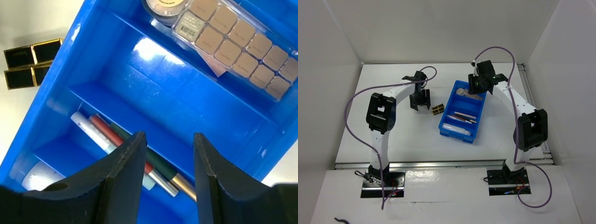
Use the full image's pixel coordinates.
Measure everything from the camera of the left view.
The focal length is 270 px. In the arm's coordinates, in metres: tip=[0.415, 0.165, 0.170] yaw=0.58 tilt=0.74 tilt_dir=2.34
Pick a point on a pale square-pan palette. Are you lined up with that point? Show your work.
Pale square-pan palette: at (242, 39)
Spot straight below the gripper: (198, 100)
Offset right in the image ≈ 0.043 m
Offset up in the image ≈ 0.060 m
Image right, in the arm's axes = (cos(yaw), sin(yaw)) = (cos(0.58), sin(0.58)) = (0.836, 0.548)
Image up, in the arm's axes = (-sin(yaw), cos(yaw)) = (-0.548, 0.836)
Move = offset right · image right + offset up · image up = 0.043 · (0.836, 0.548) + 0.060 · (-0.548, 0.836) = (0.003, 0.074) m
Target = tip + move = (0.415, 0.165) + (0.003, 0.074) = (0.418, 0.239) m
Distance to move = √(0.003² + 0.074²) = 0.074 m
Lined up (within 0.02 m)? 0.074 ≥ 0.02, so no
